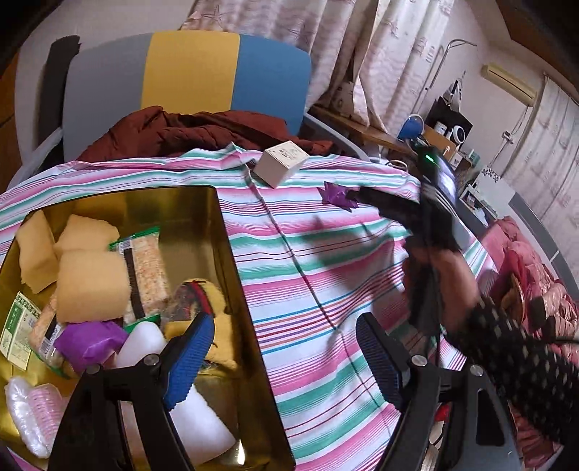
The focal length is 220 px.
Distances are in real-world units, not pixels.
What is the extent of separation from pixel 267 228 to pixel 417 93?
1896 millimetres

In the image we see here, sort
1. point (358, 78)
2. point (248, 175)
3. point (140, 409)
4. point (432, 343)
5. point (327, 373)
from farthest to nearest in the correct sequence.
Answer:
point (358, 78) → point (248, 175) → point (432, 343) → point (327, 373) → point (140, 409)

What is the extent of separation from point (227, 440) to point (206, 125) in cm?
59.5

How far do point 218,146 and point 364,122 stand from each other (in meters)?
1.015

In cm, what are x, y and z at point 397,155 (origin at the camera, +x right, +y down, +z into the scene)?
(72.8, -63.4, 121.2)

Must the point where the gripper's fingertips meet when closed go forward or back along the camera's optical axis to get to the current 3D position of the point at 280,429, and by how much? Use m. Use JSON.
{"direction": "back", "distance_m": 0.026}

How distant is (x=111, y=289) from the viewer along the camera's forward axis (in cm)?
13.7

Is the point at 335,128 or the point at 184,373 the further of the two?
the point at 335,128

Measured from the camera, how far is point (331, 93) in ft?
3.535

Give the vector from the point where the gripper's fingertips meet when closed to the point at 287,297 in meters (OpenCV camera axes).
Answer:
(0.003, 0.010, 0.094)

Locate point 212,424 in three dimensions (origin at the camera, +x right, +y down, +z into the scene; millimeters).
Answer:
(-42, 99, 97)

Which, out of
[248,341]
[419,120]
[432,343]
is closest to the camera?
[248,341]

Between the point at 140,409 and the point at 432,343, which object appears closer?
the point at 140,409

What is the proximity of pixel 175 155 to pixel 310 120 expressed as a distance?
745 mm

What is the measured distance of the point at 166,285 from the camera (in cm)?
17.7

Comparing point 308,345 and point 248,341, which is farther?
point 308,345

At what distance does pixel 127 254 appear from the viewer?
0.595 ft

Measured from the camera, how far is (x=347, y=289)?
25.5cm

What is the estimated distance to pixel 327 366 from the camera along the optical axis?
0.183 metres

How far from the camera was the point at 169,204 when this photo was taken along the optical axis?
0.231 meters

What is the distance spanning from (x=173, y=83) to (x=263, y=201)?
0.739 metres

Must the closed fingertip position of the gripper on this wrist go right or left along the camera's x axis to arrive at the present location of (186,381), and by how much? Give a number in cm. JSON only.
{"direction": "left", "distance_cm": 4.0}

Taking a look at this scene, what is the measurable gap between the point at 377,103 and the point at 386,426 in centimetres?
162.4

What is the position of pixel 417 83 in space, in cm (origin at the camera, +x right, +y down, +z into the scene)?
(102.7, -131.2, 111.3)

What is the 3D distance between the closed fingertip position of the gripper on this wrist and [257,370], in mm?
47

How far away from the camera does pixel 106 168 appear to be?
0.288m

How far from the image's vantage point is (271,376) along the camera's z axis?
16.5 cm
